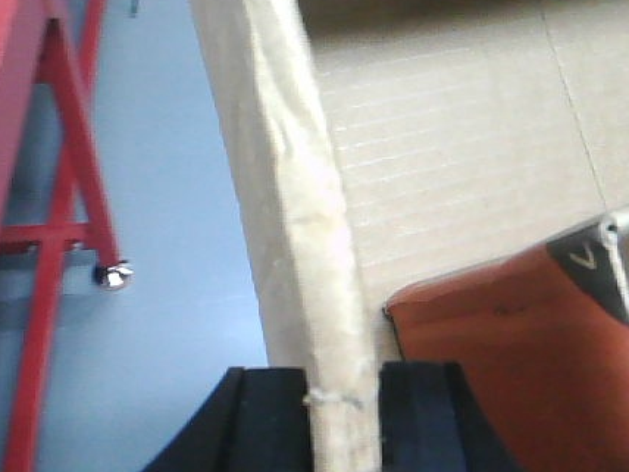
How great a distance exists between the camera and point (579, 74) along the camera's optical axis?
1.048ft

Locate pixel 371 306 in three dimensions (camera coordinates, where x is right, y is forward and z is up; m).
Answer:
(0.022, 0.287, -0.028)

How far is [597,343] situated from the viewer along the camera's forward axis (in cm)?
18.5

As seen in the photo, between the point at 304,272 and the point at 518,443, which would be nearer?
the point at 304,272

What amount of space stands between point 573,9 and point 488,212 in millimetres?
108

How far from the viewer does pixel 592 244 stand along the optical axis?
0.585 ft

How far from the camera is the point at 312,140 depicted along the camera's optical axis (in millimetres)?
121

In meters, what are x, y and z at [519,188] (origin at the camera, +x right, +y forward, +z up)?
(0.086, 0.303, 0.020)

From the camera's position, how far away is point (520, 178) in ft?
1.00

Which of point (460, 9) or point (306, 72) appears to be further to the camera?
point (460, 9)

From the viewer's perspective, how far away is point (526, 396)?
21.8cm

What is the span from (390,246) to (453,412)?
19.3 centimetres

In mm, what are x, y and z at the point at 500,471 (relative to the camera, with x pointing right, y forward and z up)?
(22, 87, -28)

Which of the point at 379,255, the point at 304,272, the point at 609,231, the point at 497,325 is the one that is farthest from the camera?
the point at 379,255

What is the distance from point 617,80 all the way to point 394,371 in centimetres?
26.4

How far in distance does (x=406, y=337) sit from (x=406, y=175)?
0.07m

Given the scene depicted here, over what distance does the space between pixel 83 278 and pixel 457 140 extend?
983mm

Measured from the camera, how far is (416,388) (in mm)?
104

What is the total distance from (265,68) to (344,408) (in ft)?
0.19

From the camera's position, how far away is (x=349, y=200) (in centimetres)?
29.3

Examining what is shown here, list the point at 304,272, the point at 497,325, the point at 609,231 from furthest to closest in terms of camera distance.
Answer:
the point at 497,325 > the point at 609,231 > the point at 304,272

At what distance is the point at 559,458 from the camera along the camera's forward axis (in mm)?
211

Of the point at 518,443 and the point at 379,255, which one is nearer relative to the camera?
the point at 518,443
